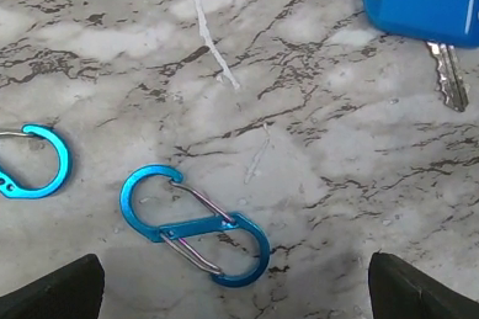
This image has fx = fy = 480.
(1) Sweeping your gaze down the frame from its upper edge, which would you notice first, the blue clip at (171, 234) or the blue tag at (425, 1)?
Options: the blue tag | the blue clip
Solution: the blue tag
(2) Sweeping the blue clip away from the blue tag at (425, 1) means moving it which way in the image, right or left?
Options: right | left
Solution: left
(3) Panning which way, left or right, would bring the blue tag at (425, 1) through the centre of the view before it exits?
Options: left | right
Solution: right
